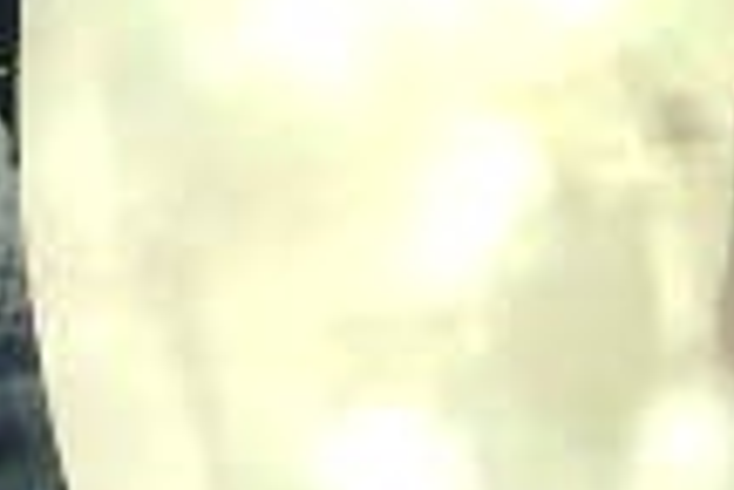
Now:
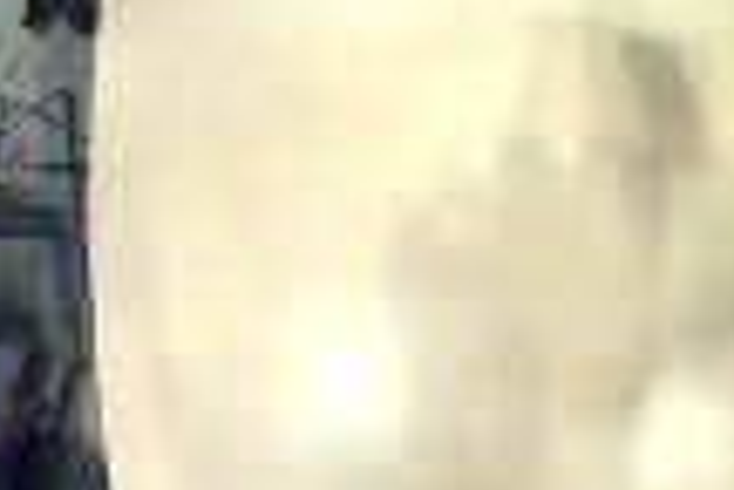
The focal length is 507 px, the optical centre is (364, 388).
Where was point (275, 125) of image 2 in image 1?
[163, 411]
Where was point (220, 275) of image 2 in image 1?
out of view
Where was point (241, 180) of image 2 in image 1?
[150, 450]
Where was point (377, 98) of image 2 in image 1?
[222, 390]
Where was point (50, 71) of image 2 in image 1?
hidden
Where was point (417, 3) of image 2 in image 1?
[236, 308]
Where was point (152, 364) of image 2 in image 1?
out of view
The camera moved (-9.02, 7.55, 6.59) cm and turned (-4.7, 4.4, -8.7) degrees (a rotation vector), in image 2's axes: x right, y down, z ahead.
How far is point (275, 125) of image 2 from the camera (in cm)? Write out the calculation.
Same point in image 1: (163, 411)
Lens distortion: too large to triangulate
Estimated depth ~ 18.2 cm
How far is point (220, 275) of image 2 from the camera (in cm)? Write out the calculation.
Same point in image 1: out of view, so can't triangulate
Estimated depth ~ 19.9 cm
